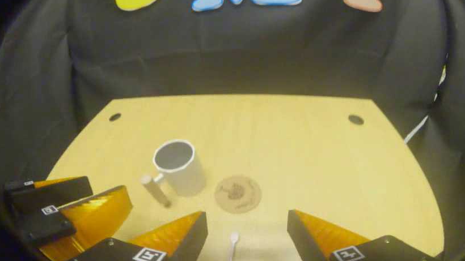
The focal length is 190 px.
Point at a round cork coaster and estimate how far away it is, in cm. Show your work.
Location: (239, 194)
Opposite edges: (215, 194), (261, 194)
Size in pixels = 261 − 215 = 46 px
Actual size ≈ 9.1 cm
Depth = focal length × actual size / size in pixels = 190 × 9.1 / 46 = 37.6 cm
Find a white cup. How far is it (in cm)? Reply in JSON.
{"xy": [175, 160], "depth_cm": 35.0}
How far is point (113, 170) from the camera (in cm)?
41.4
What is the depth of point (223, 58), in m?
0.58
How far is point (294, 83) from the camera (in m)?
0.61
